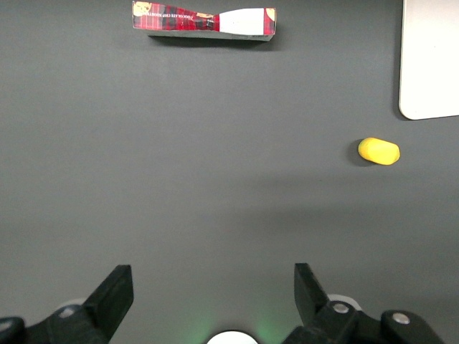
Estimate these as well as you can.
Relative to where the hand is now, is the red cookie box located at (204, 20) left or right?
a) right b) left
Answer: b
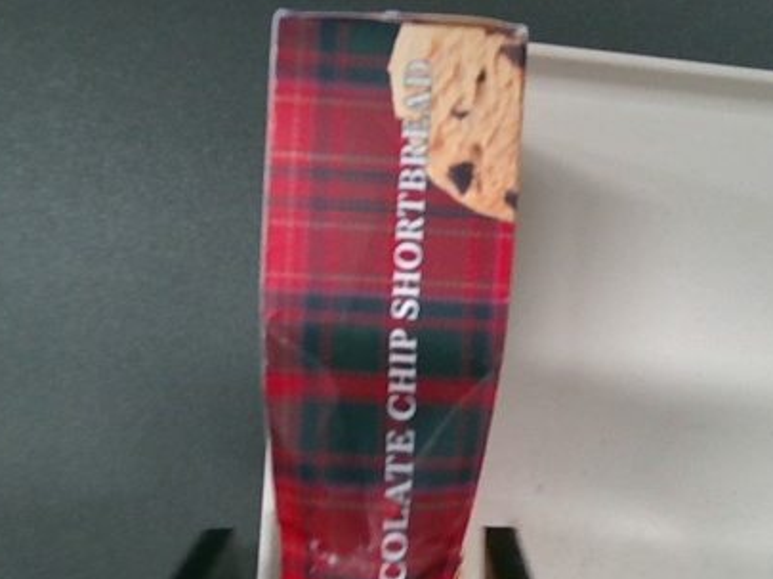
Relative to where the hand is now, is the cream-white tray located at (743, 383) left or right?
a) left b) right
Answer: b
